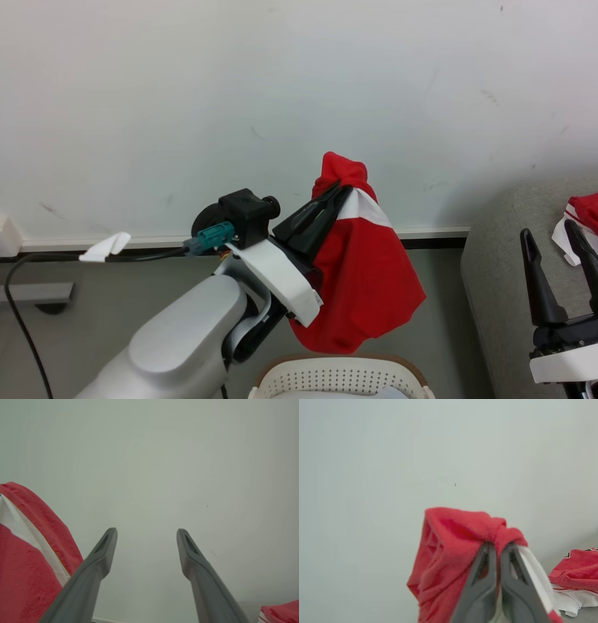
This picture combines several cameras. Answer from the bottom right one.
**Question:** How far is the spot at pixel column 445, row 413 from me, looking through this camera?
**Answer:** I'd estimate 0.555 meters.

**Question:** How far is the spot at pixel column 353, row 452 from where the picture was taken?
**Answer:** It's roughly 0.470 meters from the lens.

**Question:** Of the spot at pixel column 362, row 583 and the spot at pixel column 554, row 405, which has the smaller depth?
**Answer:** The closer one is the spot at pixel column 362, row 583.

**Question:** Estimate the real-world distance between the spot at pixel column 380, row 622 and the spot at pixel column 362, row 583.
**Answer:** About 0.111 meters, straight-line.

